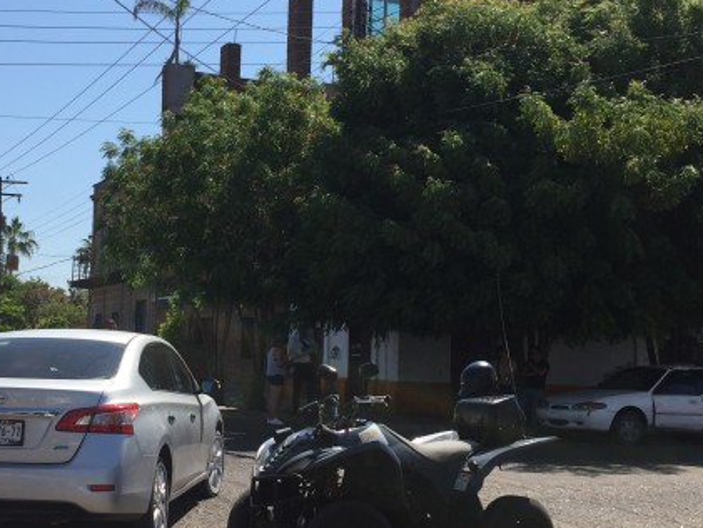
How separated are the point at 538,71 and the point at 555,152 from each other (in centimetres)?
234

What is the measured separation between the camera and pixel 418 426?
2241cm

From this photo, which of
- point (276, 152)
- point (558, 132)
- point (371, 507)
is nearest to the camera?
point (371, 507)

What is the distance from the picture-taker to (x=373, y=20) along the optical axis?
32.6 meters

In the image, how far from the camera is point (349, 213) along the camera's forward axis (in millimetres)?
20611

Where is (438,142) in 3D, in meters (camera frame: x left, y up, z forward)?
(-1.56, 2.20, 21.32)

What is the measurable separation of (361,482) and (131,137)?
22.1 m

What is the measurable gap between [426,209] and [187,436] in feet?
35.9

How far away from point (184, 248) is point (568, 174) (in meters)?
9.12

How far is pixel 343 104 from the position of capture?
2262 centimetres

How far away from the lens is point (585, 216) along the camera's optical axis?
20.4 m

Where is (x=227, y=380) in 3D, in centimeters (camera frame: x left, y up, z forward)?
(392, -368, 3647)

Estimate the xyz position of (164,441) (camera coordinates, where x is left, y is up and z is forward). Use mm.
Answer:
(1381, -1315, 8449)

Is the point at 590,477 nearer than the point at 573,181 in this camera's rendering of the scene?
Yes

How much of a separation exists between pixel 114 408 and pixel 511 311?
1390cm

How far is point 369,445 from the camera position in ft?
23.4

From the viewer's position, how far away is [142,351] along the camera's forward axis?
8866mm

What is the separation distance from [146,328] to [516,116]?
28831 mm

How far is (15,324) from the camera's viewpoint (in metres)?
60.2

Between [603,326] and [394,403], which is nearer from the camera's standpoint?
[603,326]

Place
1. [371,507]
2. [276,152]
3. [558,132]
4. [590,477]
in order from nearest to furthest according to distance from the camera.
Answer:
[371,507], [590,477], [558,132], [276,152]

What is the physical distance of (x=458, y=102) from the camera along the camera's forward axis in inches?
851

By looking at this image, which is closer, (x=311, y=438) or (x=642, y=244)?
(x=311, y=438)
